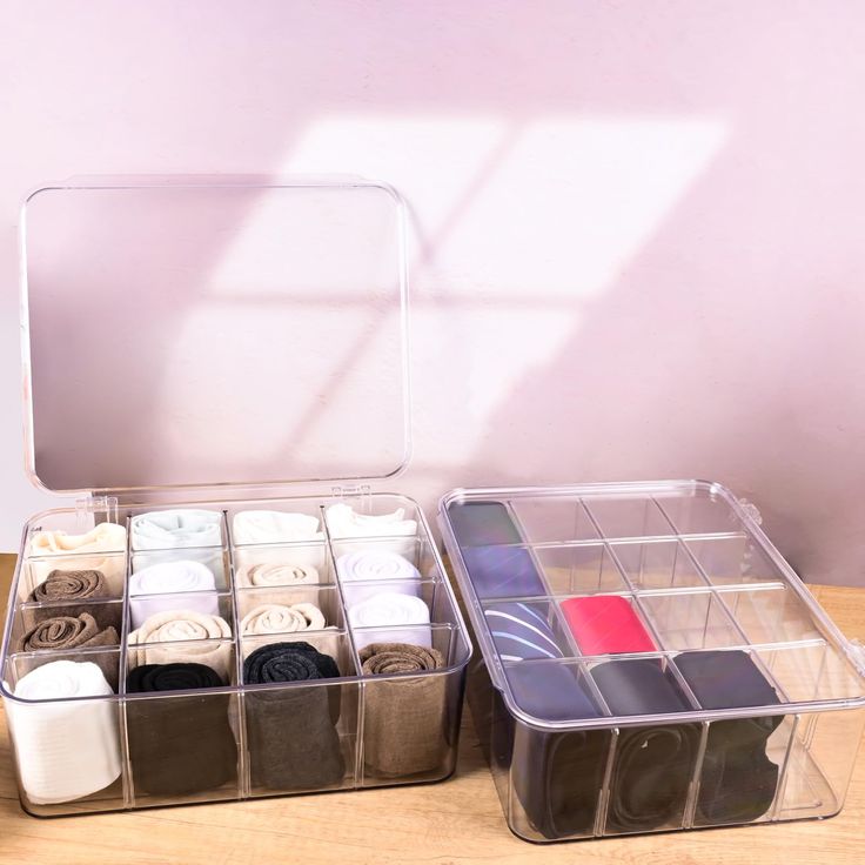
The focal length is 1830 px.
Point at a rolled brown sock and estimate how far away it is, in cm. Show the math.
Pixel: (403, 711)
Endpoints: (402, 643), (404, 775)
Size in the image = √((404 - 402)² + (775 - 643)²) = 132 px
Actual size ≈ 9.0 cm
Depth = focal length · actual size / size in the image = 1830 · 9.0 / 132 = 124.8 cm
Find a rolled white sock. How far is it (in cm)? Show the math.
Pixel: (65, 732)
Endpoints: (62, 661), (67, 800)
Size in the image = √((67 - 62)² + (800 - 661)²) = 139 px
Actual size ≈ 9.3 cm
Depth = focal length · actual size / size in the image = 1830 · 9.3 / 139 = 122.4 cm
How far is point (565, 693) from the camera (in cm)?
123.2
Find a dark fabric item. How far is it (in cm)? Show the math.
Pixel: (733, 738)
Endpoints: (724, 651), (743, 822)
Size in the image = √((743 - 724)² + (822 - 651)²) = 172 px
Actual size ≈ 11.6 cm
Depth = focal length · actual size / size in the image = 1830 · 11.6 / 172 = 123.4 cm
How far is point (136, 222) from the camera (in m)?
1.41
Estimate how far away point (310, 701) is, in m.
1.23
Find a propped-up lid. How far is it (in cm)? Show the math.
Pixel: (213, 333)
Endpoints: (26, 336), (403, 329)
Size in the image = √((403 - 26)² + (336 - 329)²) = 377 px
Actual size ≈ 30.1 cm
Depth = focal length · actual size / size in the image = 1830 · 30.1 / 377 = 146.1 cm
